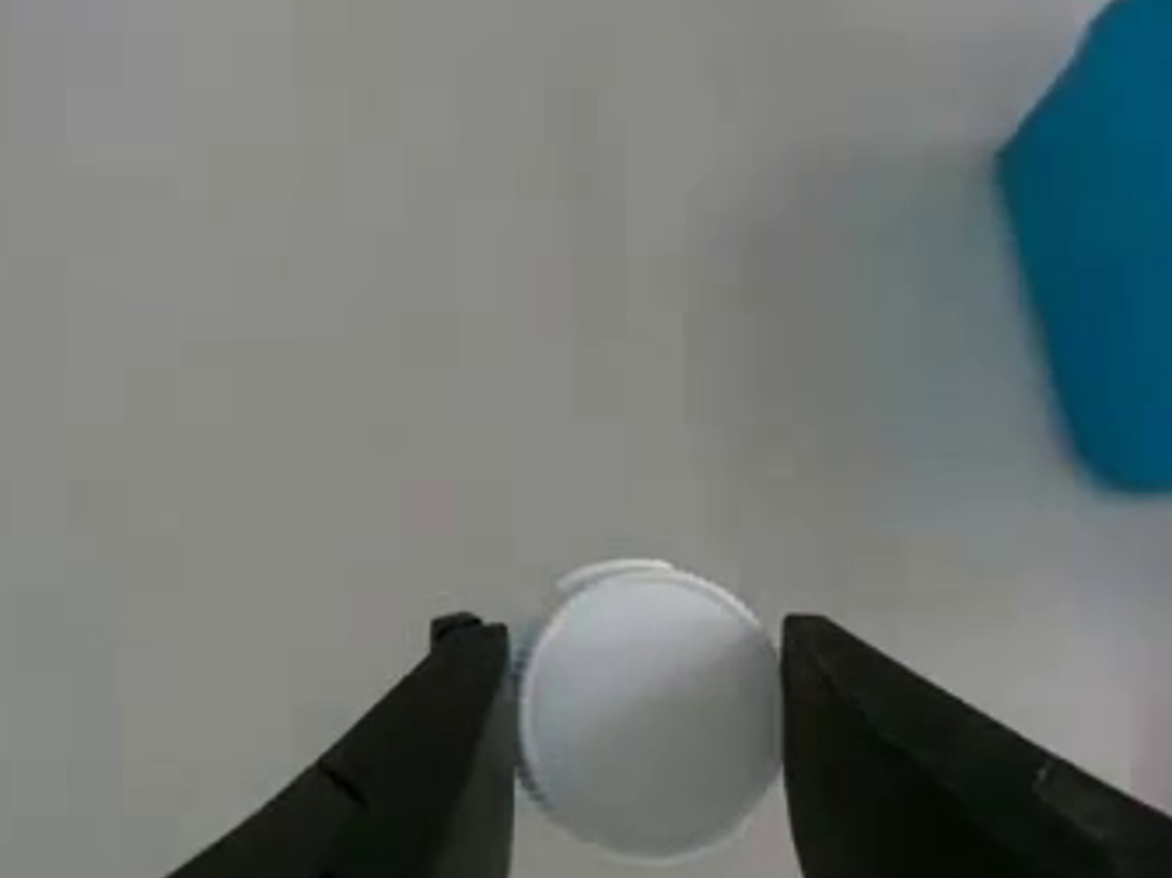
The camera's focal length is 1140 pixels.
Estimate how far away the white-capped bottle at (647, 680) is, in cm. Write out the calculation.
Actual size ≈ 2.6 cm
Opposite edges: (647, 561), (647, 858)
Size in the image = 858 − 561 = 297 px
Depth = focal length × actual size ÷ size in the image = 1140 × 2.6 ÷ 297 = 10.0 cm
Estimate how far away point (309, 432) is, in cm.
24.4
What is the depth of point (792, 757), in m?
0.098
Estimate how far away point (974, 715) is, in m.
0.082
